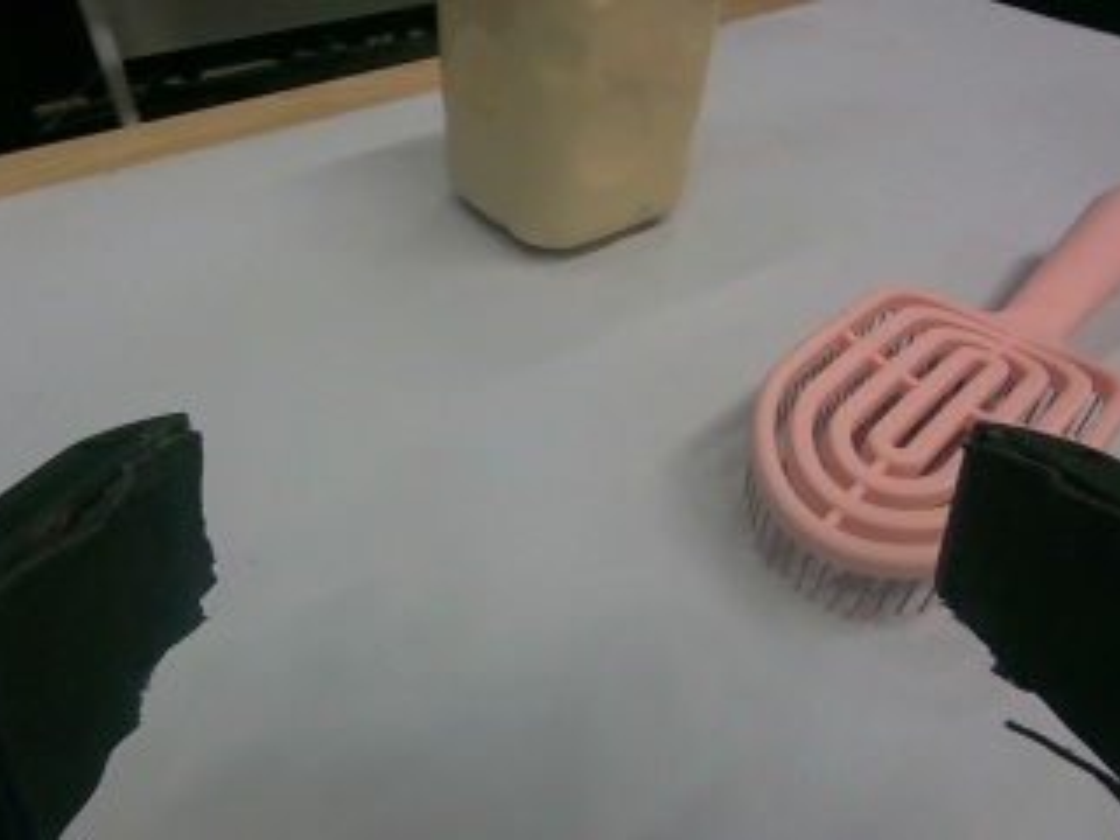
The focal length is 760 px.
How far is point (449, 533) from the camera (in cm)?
20.4
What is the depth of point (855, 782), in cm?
16.0
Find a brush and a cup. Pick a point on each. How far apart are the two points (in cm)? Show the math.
Brush: pixel (936, 421), depth ~ 19.6 cm
Cup: pixel (582, 117), depth ~ 25.6 cm
Offset across the image ~ 13.4 cm
Depth offset = 25.6 - 19.6 = 6.0 cm
Total distance = sqrt(offset across the image**2 + depth offset**2) = sqrt(13.4**2 + 6.0**2) = 14.7 cm
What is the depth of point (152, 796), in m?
0.16
